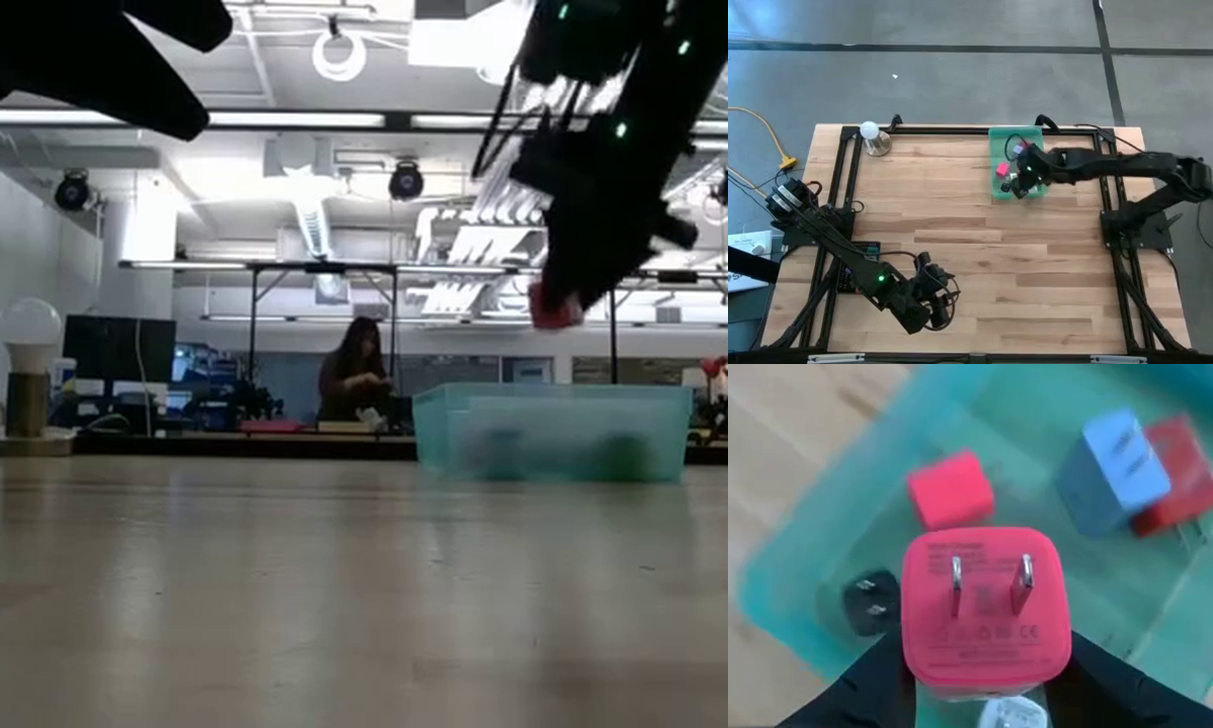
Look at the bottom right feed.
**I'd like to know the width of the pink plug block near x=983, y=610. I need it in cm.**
Approximately 3.4 centimeters.

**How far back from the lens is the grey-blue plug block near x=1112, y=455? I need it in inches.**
About 7.9 inches.

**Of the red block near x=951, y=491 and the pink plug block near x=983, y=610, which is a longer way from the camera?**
The red block is the farther one.

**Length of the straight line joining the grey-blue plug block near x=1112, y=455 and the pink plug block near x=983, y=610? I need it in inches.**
Approximately 5.9 inches.

